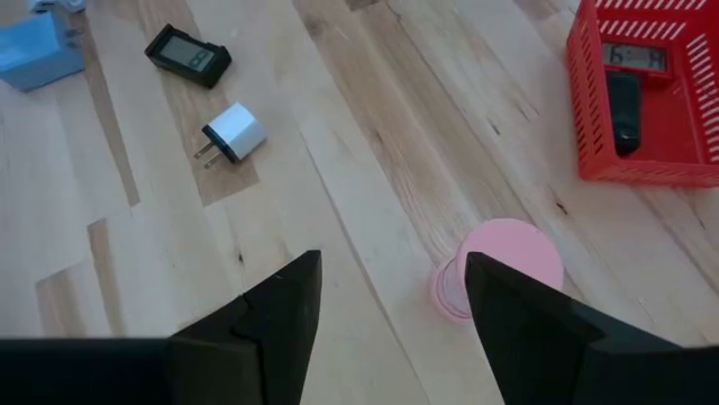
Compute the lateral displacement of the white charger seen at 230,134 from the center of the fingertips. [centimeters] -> 10.3 centimeters left
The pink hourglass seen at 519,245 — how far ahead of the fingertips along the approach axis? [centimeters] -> 4.3 centimeters
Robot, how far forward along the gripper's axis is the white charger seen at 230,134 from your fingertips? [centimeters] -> 16.5 centimeters
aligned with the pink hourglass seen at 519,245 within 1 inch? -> no
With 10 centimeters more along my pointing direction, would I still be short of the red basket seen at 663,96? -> yes
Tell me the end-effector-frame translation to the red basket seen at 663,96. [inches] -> 8.8 inches right, 1.4 inches up, 7.8 inches forward
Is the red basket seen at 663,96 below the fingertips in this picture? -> no
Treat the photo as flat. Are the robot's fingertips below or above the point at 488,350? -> above
